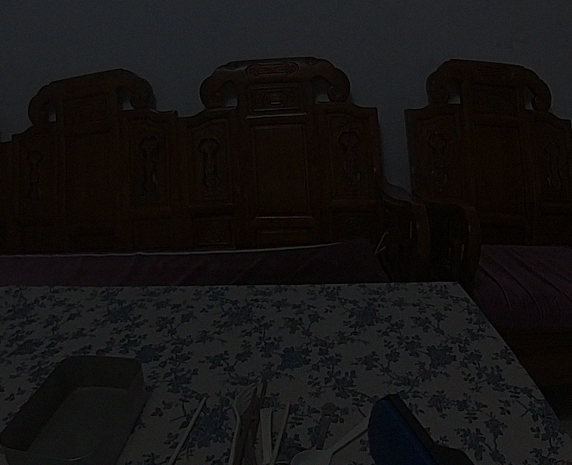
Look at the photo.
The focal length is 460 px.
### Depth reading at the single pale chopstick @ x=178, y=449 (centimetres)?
47.4 cm

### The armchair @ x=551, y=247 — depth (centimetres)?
148.1 cm

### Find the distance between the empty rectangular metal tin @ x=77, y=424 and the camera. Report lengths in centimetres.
50.3 cm

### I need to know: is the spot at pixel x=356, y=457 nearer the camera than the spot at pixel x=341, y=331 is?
yes

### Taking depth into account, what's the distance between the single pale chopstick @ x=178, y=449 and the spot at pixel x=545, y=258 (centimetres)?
134.8 cm

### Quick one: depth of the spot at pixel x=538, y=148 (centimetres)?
152.7 cm

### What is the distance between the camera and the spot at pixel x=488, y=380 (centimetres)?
60.1 cm

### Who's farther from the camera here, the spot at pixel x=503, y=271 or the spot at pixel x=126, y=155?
the spot at pixel x=126, y=155

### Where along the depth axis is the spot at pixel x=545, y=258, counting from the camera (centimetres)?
136.7 cm

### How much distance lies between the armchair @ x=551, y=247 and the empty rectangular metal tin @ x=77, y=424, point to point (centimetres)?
159.0 cm

